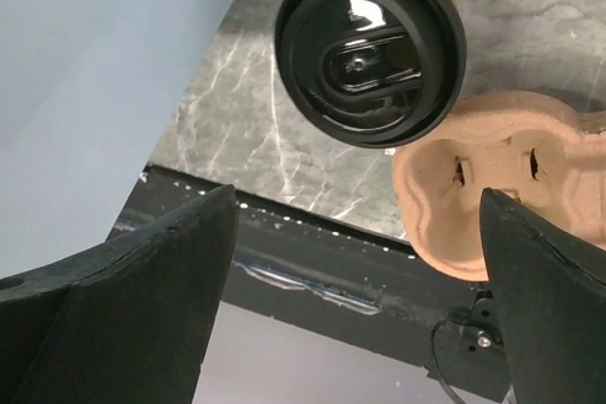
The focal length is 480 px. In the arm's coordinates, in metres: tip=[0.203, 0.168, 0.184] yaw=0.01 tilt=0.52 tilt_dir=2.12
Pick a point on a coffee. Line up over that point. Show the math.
Coffee: at (369, 48)
Spot straight below the gripper: (408, 119)
Error right in the image ≈ -0.017 m
Error up in the image ≈ 0.030 m
Image right, in the arm's axes = (cos(yaw), sin(yaw)) = (cos(0.01), sin(0.01)) = (1.000, 0.010)
Image up, in the arm's axes = (-sin(yaw), cos(yaw)) = (-0.010, 1.000)
Move = error right × image right + error up × image up = -0.017 × (1.000, 0.010) + 0.030 × (-0.010, 1.000) = (-0.017, 0.030) m
New position = tip + move = (0.203, 0.168) + (-0.017, 0.030) = (0.186, 0.198) m
Length of the move = √((-0.017)² + 0.030²) = 0.034 m
Lined up before moving (within 0.02 m)? 0.034 ≥ 0.02, so no
